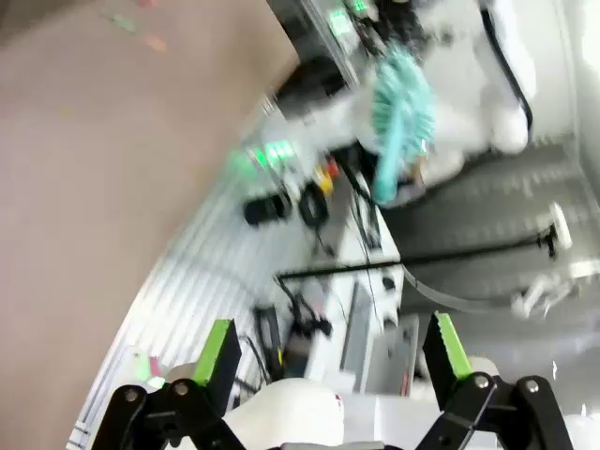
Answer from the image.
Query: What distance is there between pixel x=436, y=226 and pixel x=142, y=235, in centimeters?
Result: 336.3 cm
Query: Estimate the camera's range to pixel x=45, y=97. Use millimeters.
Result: 332 mm
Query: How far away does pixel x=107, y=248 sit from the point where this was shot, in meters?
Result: 0.406 m
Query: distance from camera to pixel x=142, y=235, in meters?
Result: 0.458 m
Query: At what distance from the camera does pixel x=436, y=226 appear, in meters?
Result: 3.391 m
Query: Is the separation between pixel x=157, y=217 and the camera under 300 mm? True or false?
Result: false
